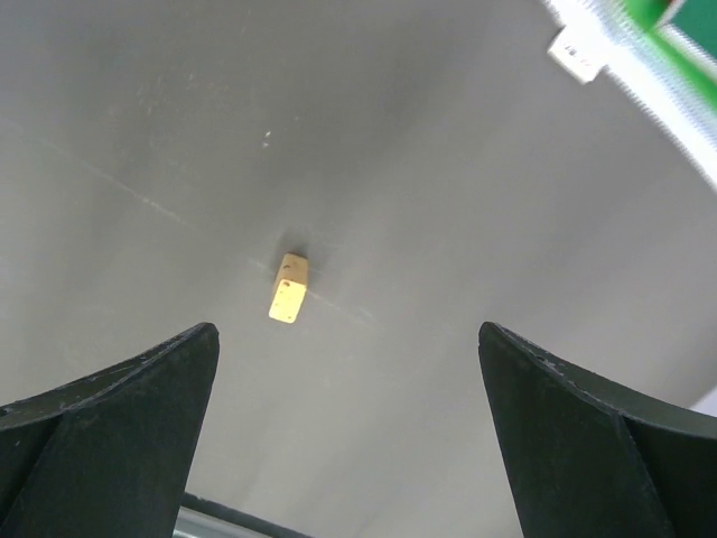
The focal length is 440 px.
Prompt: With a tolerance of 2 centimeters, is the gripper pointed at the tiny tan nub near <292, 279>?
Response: No

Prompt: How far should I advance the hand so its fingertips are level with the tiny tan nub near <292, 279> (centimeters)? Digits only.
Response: 5.1

